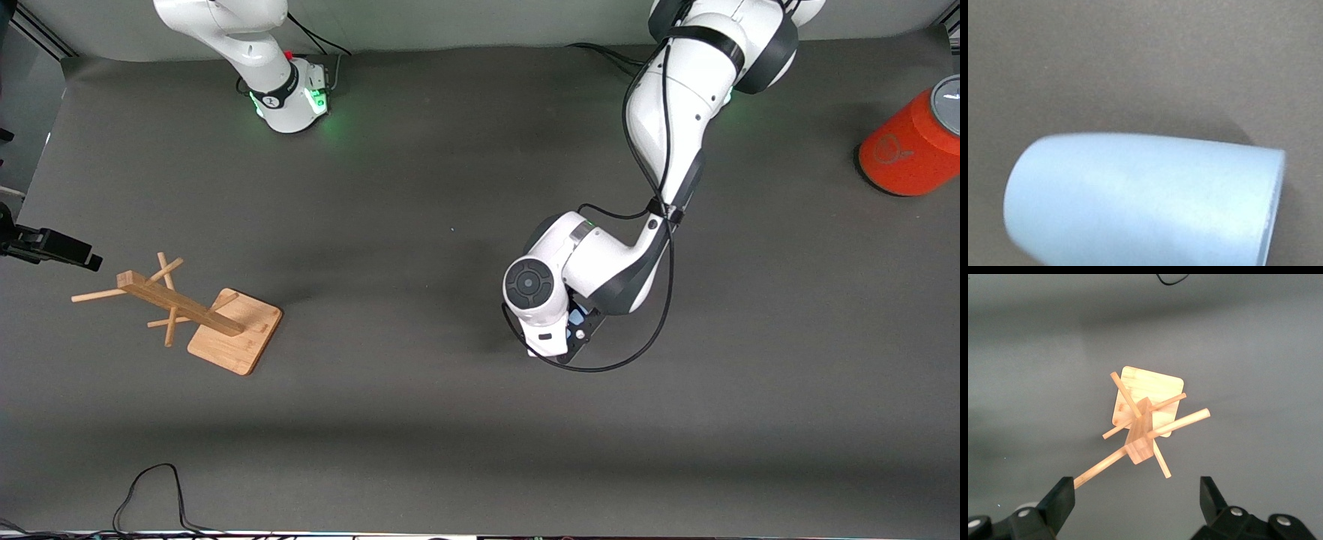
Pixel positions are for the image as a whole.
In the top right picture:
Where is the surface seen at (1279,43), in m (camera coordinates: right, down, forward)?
(0.063, -0.042, 0.199)

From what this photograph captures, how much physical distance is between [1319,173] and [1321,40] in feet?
0.201

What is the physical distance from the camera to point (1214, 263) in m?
0.127

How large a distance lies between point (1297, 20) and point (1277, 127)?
5.0cm

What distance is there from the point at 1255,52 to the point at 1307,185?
2.65 inches

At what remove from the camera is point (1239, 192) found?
13.3 cm

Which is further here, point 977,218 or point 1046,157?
point 977,218

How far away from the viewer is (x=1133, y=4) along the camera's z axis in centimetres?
21.7

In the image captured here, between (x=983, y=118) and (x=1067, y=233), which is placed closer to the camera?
(x=1067, y=233)

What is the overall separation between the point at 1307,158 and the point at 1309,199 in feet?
0.064

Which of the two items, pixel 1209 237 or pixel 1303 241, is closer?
pixel 1209 237

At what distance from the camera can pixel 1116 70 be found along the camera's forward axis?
219 mm

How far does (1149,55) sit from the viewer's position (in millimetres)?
215

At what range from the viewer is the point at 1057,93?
0.228 m

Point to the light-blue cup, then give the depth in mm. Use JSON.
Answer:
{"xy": [1150, 224], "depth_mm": 136}

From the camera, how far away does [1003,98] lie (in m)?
0.236

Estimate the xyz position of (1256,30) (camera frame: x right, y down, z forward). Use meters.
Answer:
(0.052, -0.048, 0.202)

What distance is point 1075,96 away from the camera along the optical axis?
22.5cm
